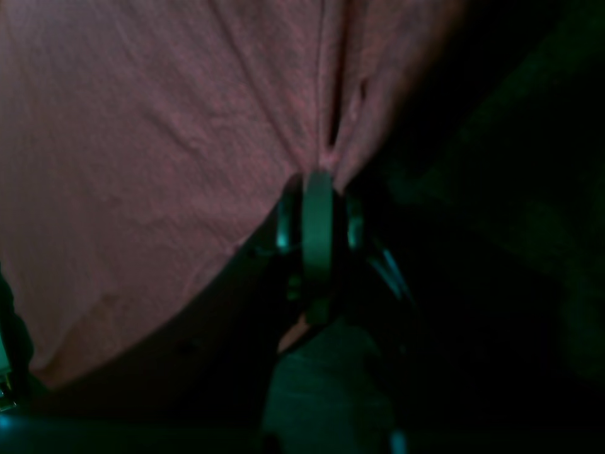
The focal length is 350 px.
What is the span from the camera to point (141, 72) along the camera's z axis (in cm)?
21.1

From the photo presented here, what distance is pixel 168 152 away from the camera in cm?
20.8

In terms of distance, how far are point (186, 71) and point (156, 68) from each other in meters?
0.03

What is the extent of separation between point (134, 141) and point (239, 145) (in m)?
0.10

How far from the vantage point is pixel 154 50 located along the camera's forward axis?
7.85 inches

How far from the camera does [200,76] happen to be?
0.18 meters

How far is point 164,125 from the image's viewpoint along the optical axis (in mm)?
207

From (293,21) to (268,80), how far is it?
0.03 m

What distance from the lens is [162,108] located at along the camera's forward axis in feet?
0.67

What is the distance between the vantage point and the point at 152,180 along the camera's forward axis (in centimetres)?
22.4

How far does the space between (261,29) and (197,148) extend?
0.07 metres

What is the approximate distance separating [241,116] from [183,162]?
0.171 feet

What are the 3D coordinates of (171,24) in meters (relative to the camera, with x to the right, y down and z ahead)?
(-0.069, -0.107, 0.187)

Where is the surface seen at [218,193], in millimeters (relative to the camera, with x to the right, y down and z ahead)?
(-43, -17, 182)

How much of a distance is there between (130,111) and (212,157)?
0.08 meters

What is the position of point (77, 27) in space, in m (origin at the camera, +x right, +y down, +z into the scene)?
(-0.156, -0.139, 0.252)

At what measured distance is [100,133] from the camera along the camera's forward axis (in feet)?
0.85

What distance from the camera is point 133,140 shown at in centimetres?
23.1
